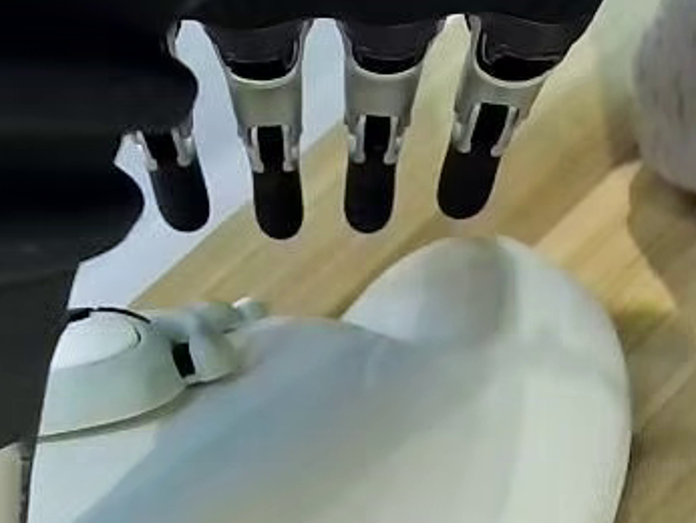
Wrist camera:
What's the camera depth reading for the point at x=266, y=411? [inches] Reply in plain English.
From where the picture was taken, the point at x=266, y=411 is about 4.9 in away.

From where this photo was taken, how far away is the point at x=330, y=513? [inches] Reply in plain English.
Judging by eye, the point at x=330, y=513 is 4.3 in from the camera.

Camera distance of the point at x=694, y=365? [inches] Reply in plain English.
Judging by eye, the point at x=694, y=365 is 5.9 in from the camera.

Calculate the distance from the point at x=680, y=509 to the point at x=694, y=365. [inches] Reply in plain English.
The point at x=680, y=509 and the point at x=694, y=365 sit about 1.4 in from each other.

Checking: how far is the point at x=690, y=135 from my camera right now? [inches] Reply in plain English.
Measured from the camera, the point at x=690, y=135 is 6.7 in away.

